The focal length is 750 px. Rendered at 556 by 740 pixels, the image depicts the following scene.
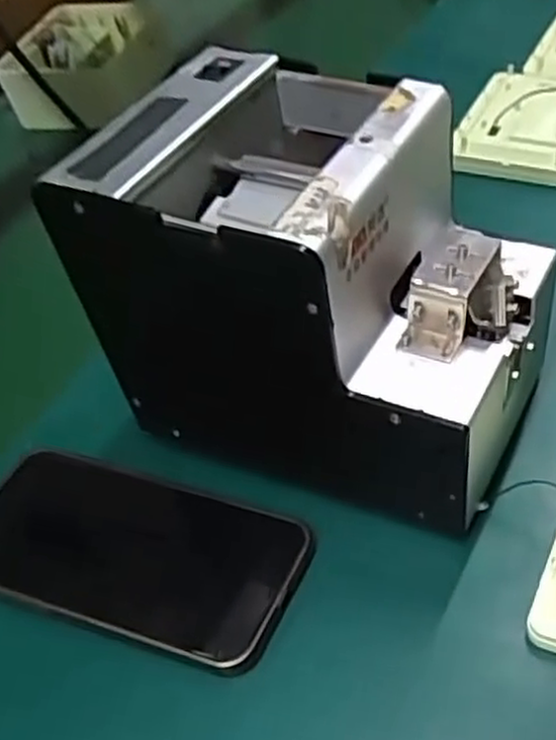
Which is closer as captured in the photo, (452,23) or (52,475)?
(52,475)

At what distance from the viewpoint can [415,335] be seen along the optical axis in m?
0.321

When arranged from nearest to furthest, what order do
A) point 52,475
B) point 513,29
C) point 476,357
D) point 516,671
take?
point 516,671
point 476,357
point 52,475
point 513,29

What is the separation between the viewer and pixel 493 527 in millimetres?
336

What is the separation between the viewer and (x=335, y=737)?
27.7 centimetres

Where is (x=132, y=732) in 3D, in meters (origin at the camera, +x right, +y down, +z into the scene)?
(-0.059, 0.147, 0.296)

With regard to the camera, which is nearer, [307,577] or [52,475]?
[307,577]

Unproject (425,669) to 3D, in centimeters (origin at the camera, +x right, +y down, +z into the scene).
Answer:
(6.0, 12.4, 28.9)

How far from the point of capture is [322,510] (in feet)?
1.168

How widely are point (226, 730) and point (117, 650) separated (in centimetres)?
6.3

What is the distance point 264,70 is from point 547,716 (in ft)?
1.001

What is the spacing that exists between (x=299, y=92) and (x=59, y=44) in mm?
475

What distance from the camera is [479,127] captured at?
57.0cm

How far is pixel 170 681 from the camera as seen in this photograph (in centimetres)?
30.6

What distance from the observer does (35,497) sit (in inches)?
15.04

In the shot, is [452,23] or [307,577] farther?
[452,23]

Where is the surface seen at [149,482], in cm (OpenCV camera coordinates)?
(-6.1, 5.8, 38.2)

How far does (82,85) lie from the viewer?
70.2 centimetres

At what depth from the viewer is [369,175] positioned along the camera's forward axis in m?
0.299

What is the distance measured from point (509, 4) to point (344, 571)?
0.715m

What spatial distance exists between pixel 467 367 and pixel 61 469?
20.9cm

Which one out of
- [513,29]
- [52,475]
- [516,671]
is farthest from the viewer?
[513,29]

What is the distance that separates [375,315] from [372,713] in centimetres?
17.2
